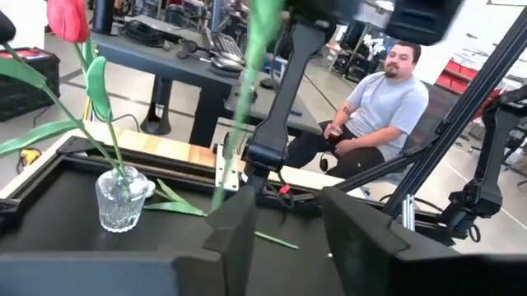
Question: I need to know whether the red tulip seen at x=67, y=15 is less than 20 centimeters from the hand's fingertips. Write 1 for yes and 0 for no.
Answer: 0

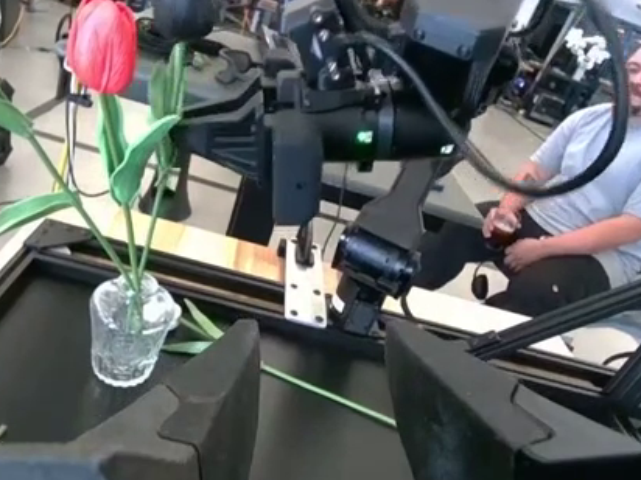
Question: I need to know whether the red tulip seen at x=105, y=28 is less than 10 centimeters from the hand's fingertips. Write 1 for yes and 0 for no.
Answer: 0

